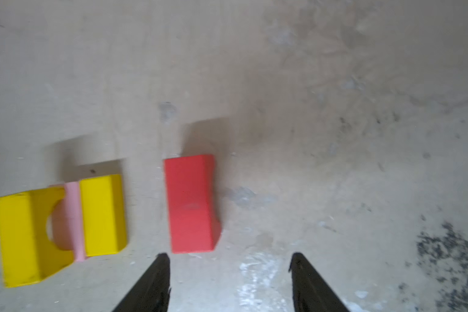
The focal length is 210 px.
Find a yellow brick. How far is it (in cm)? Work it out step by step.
Location: (100, 213)
Edges: (100, 177), (107, 254)
Span in the image = sqrt((107 - 100)^2 + (254 - 177)^2) = 77 px
Actual span: about 5.7 cm
Depth = focal length * actual span / span in the image = 210 * 5.7 / 77 = 15.5 cm
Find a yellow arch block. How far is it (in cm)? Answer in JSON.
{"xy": [19, 238], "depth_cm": 13.6}
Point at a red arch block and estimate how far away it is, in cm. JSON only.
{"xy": [190, 203], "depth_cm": 13.9}
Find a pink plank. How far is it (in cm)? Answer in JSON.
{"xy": [73, 220], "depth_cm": 16.5}
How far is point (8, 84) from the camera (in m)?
0.199
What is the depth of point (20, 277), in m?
0.135
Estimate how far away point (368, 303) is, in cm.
14.7
